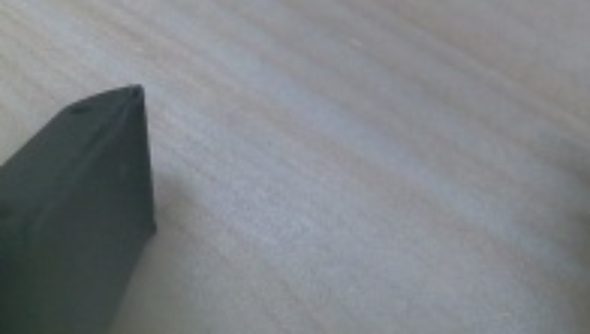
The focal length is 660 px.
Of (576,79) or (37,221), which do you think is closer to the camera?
(37,221)

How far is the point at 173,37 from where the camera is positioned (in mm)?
120

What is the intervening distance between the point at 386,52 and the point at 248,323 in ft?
0.172

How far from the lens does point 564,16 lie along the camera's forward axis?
0.118m

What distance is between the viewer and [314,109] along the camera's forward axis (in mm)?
113

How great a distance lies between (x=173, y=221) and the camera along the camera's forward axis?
0.349 feet

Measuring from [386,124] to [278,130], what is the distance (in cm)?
1.9

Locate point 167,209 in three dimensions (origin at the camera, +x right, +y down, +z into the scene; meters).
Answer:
(-0.020, 0.007, 0.107)

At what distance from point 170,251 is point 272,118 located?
2.8 cm

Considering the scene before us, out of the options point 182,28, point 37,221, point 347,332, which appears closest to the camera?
point 37,221

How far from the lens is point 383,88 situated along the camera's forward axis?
11.4cm

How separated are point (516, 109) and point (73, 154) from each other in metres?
0.075

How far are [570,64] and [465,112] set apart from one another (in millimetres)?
22

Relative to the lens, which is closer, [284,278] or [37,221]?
[37,221]

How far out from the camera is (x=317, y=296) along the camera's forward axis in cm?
10.1

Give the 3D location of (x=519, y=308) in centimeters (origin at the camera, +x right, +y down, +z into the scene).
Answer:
(3.4, 2.1, 9.9)

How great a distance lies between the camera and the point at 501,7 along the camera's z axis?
0.120 m

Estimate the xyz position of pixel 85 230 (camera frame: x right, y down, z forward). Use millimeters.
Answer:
(-22, 7, 72)

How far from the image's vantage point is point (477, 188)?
0.106 m

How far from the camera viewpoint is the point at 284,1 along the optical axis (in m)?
0.122

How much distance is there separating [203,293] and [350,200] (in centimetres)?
2.7

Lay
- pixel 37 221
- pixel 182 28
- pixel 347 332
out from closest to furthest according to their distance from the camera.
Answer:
1. pixel 37 221
2. pixel 347 332
3. pixel 182 28

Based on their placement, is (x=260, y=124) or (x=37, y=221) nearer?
(x=37, y=221)
